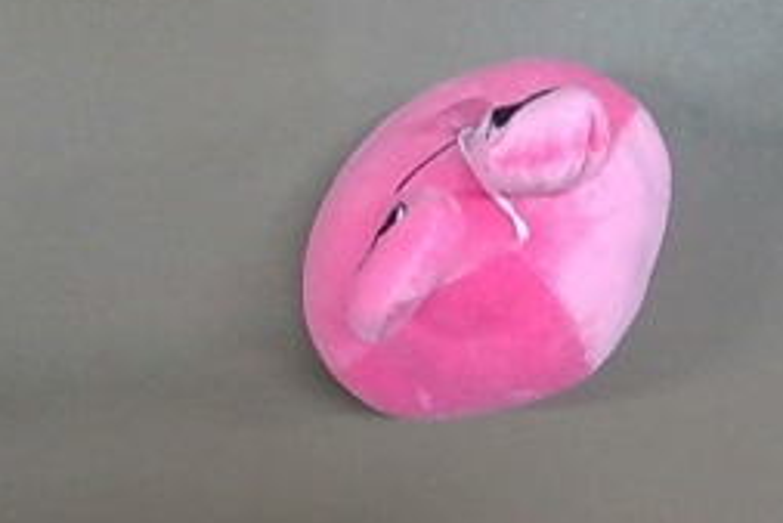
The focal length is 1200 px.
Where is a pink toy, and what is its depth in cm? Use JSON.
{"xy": [484, 239], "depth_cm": 48.3}
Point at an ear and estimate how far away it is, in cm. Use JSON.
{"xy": [546, 143], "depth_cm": 44.9}
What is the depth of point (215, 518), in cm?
67.3
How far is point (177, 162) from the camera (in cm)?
62.9
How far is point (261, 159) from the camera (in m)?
0.627
